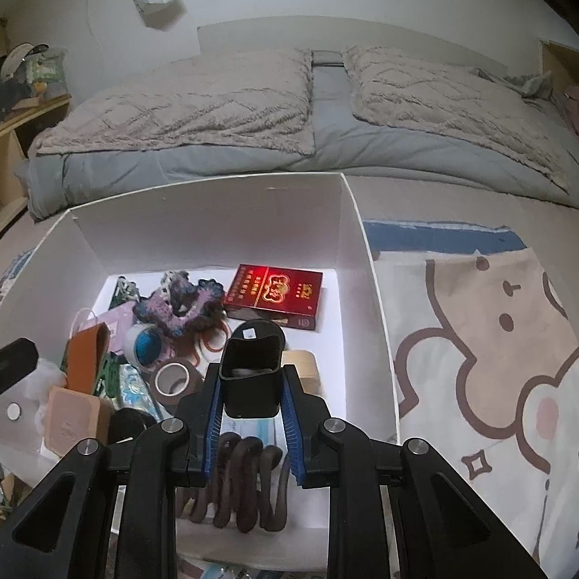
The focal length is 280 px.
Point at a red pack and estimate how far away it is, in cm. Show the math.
Pixel: (281, 295)
Endpoints: (229, 289), (318, 301)
Span in the image = sqrt((318 - 229)**2 + (301 - 289)**2) = 90 px
True span ~ 8.6 cm
Distance from the camera = focal length * true span / span in the image = 280 * 8.6 / 90 = 26.8 cm
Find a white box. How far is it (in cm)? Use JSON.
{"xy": [205, 227], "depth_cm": 27.8}
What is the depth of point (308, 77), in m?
0.556
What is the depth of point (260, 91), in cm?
48.8
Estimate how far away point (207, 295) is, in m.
0.281
